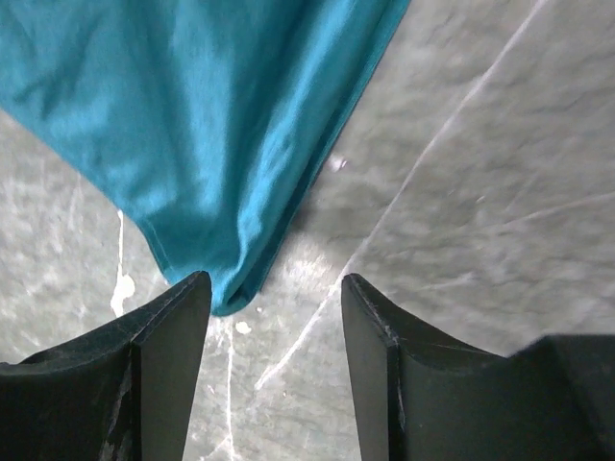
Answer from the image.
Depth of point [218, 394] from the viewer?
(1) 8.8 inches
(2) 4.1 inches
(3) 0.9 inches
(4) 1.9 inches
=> 1
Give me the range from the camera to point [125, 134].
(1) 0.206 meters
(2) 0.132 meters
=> 1
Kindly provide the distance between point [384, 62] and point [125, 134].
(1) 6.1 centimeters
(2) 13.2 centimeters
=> 2
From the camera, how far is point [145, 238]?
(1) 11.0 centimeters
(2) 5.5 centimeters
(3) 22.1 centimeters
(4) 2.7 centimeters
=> 3
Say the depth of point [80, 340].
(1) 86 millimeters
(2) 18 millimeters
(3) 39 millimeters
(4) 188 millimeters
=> 1
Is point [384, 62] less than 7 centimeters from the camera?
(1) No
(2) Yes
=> 1
